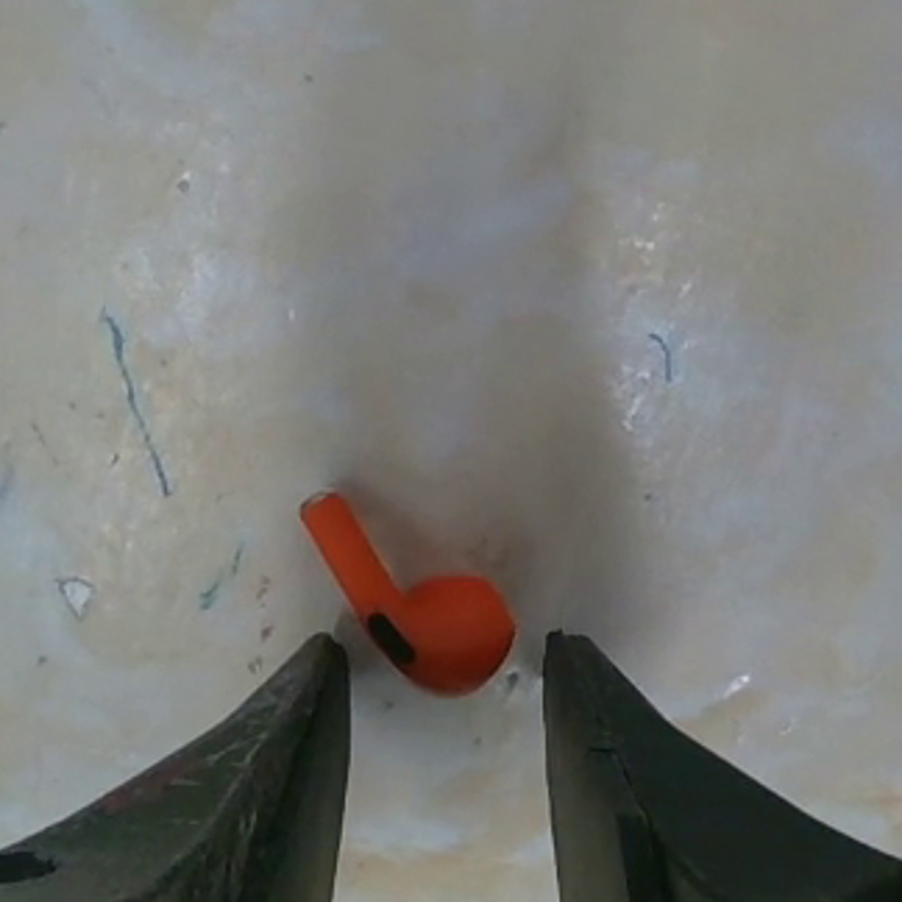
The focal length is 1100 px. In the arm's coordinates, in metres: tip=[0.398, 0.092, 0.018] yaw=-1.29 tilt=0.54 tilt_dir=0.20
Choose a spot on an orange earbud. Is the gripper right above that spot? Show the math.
Orange earbud: pixel (444, 630)
Where the gripper would land: (451, 655)
Offset right in the image: about -0.001 m
Offset up in the image: about 0.006 m
Image right, in the arm's axes = (cos(yaw), sin(yaw)) = (cos(-1.29), sin(-1.29)) = (0.277, -0.961)
Image up, in the arm's axes = (-sin(yaw), cos(yaw)) = (0.961, 0.277)
Move = offset right * image right + offset up * image up = -0.001 * (0.277, -0.961) + 0.006 * (0.961, 0.277) = (0.005, 0.003) m
Target = tip + move = (0.398, 0.092) + (0.005, 0.003) = (0.403, 0.095) m
Length of the move = sqrt(0.005^2 + 0.003^2) = 0.006 m
Lined up (within 0.02 m)? 0.006 < 0.02, so yes
